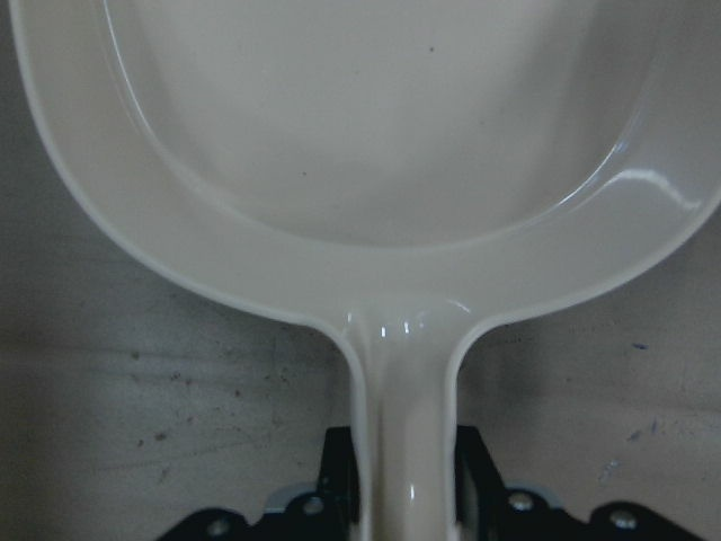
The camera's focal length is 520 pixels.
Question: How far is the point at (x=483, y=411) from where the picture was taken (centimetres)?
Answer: The depth is 24.2 cm.

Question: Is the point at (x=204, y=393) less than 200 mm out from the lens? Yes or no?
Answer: no

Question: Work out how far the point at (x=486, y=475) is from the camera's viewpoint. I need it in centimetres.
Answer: It's roughly 12.7 cm from the lens.

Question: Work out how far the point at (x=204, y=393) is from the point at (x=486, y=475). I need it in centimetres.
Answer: My estimate is 15.1 cm.

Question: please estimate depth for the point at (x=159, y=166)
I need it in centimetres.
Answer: 19.5 cm, roughly.

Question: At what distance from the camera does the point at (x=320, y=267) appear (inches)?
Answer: Close to 7.3 in.

